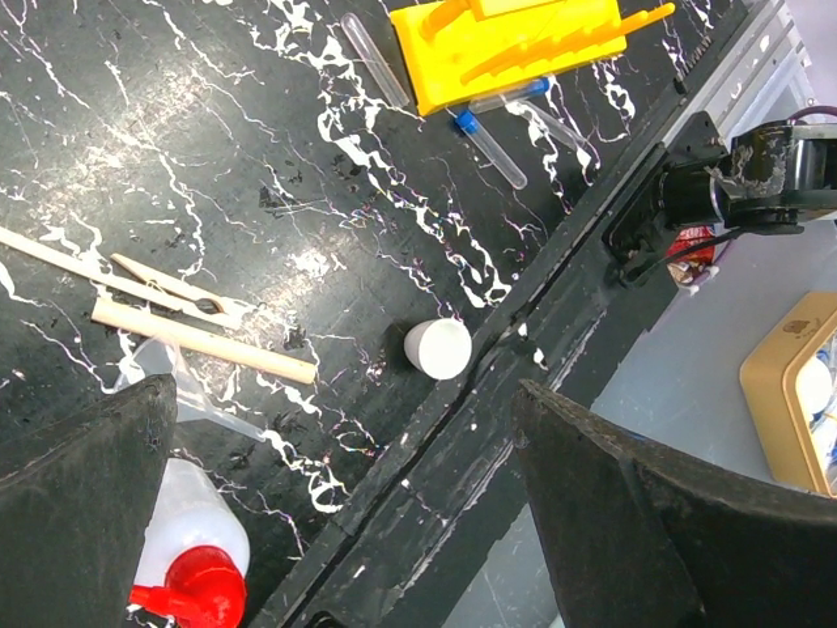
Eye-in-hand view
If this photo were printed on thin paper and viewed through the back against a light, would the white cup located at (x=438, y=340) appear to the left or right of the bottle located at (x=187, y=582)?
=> left
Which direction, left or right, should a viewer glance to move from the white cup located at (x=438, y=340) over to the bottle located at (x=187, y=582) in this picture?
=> left
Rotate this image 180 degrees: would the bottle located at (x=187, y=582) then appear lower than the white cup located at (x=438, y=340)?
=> no
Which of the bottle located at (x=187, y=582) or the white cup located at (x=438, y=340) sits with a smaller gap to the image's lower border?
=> the bottle
